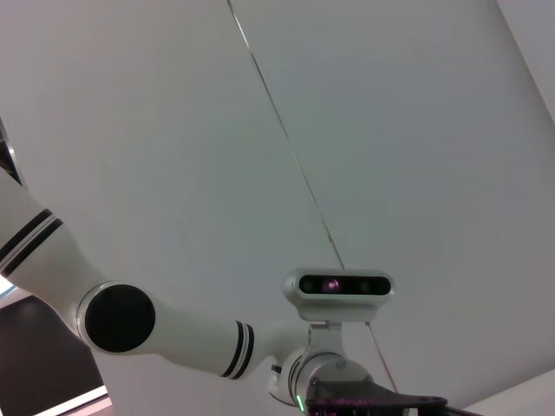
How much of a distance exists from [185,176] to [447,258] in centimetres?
43.5

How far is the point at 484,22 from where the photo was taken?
838 millimetres

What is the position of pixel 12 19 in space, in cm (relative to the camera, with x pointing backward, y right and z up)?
(-87.1, -44.5, 31.3)

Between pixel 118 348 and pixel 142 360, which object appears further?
pixel 142 360

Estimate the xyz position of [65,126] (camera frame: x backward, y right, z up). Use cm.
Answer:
(-85.3, -35.1, 13.4)

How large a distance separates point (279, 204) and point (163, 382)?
33.0 cm

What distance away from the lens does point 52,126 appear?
0.85 m

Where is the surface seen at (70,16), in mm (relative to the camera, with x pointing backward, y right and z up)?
(-867, -347, 315)

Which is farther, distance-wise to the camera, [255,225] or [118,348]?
[255,225]

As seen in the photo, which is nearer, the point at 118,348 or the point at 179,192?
the point at 118,348

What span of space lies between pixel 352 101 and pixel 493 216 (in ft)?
0.93

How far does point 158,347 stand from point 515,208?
23.32 inches

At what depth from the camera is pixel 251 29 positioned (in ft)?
2.79

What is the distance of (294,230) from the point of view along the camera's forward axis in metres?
0.83

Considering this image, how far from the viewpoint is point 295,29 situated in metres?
0.85

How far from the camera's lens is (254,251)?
32.80 inches

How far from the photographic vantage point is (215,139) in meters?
0.85

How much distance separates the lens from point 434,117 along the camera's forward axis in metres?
0.83

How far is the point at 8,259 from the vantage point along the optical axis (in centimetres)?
45.2

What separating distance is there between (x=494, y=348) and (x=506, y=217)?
0.20 m

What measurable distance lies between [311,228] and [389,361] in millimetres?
236
